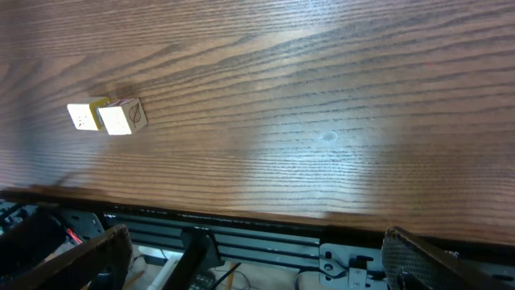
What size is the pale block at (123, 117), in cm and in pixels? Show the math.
Physical span ≈ 4.0 cm
Edge pixels: (105, 125), (142, 110)
Apparent span = √((142 − 105)² + (125 − 110)²) = 40 px
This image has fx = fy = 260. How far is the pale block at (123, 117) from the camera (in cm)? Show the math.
Distance from the camera = focal length × physical span ÷ apparent span = 260 × 4.0 ÷ 40 = 26.0 cm
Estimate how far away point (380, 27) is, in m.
0.190
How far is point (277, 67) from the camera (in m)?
0.225
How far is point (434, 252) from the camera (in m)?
0.071
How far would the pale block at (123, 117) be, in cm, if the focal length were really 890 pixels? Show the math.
Distance from the camera = focal length × physical span ÷ apparent span = 890 × 4.0 ÷ 40 = 89.0 cm
